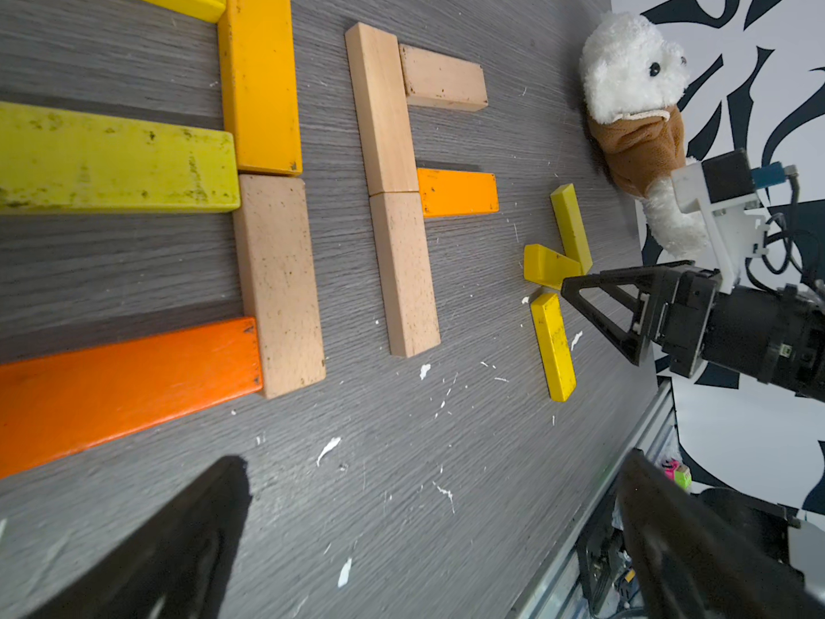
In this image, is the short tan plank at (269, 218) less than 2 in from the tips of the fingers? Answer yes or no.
no
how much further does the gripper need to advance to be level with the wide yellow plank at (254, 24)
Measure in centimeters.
13.3 cm ahead.
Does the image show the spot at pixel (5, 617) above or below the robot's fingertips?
The spot at pixel (5, 617) appears below the robot's fingertips in the image.
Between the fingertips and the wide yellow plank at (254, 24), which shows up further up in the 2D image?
In the 2D image, the wide yellow plank at (254, 24) appears further up.
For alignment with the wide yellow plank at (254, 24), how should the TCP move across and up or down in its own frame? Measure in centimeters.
You'd move 7.4 cm left and 9.9 cm up.
